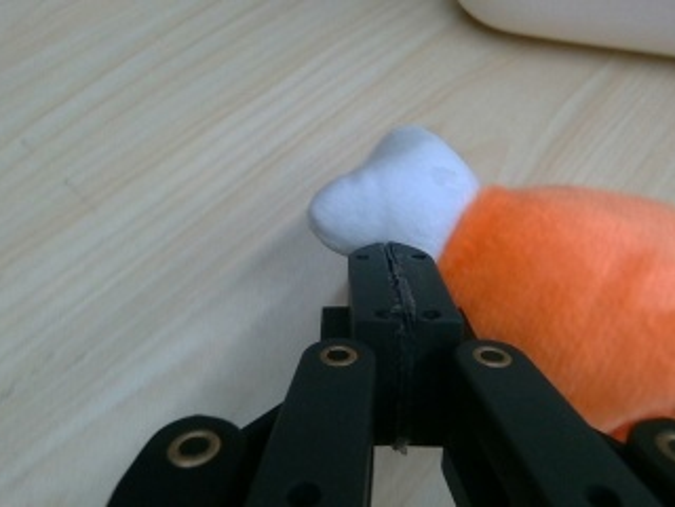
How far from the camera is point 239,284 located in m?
0.143

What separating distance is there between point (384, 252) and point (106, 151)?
0.115 metres

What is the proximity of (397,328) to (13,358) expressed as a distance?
0.119m

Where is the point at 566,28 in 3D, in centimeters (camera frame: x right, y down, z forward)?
(8.8, -8.7, 17.4)

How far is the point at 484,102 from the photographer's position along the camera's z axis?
0.175m

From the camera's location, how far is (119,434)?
0.407 ft

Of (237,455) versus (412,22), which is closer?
(237,455)

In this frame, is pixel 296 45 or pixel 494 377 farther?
pixel 296 45

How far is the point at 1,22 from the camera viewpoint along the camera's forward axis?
0.193 metres

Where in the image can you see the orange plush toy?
[625,307]

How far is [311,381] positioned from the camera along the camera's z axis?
0.067 meters

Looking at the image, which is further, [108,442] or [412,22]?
[412,22]

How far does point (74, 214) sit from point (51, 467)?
78 millimetres

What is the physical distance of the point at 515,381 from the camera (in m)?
0.066

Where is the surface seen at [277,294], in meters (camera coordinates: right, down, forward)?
(-0.018, 0.013, 0.141)

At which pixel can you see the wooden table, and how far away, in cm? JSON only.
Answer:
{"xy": [112, 159], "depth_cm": 16.3}

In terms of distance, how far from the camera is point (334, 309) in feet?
0.310

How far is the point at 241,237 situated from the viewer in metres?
0.150

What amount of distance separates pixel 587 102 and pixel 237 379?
0.537ft
